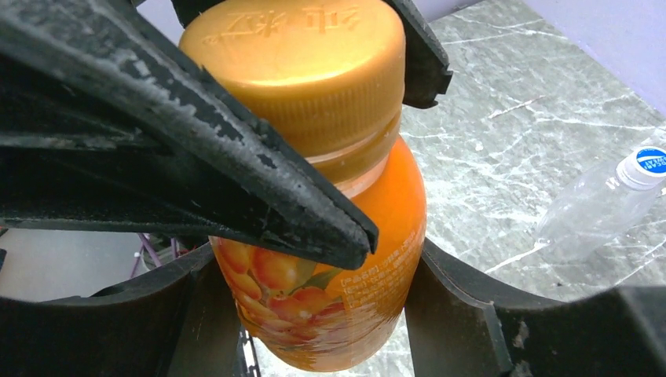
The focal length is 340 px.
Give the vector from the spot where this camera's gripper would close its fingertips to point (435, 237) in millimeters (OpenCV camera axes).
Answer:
(147, 56, 350)

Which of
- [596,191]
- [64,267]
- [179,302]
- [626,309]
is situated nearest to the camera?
[626,309]

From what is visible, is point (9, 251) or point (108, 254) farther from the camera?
point (9, 251)

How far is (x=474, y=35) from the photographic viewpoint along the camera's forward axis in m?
0.68

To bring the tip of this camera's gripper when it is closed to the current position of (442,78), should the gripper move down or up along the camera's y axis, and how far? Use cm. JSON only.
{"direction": "up", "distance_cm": 4.4}

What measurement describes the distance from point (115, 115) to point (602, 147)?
0.64 meters

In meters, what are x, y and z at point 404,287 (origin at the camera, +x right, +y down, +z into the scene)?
(0.019, 0.029, 0.099)

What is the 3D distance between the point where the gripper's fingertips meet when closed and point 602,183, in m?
0.31

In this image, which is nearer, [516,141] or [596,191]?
[596,191]

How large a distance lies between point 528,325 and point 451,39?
0.74 metres

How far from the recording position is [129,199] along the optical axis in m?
0.06

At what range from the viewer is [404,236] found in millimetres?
85

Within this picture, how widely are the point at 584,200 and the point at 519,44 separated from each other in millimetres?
432

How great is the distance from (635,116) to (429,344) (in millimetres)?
641

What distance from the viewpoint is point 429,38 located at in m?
0.07

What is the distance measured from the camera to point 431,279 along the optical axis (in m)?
0.09

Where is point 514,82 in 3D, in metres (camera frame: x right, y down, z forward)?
(0.315, -0.186, 0.607)

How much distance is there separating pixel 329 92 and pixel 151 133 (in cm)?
2.5

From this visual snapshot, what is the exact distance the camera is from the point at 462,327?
0.07 meters

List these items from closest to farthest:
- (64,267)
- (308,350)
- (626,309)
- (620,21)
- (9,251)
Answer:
(626,309) < (308,350) < (620,21) < (64,267) < (9,251)

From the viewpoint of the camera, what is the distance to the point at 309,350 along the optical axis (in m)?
0.10

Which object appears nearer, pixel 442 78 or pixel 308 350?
pixel 442 78

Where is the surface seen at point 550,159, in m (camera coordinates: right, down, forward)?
(0.327, -0.043, 0.524)

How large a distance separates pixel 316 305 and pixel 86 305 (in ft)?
0.15

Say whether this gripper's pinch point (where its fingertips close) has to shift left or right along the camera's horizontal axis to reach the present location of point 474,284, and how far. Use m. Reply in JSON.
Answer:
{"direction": "right", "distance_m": 0.038}

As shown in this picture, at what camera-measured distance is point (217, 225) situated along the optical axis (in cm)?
5.6

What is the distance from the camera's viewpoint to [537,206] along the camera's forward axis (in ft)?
1.62
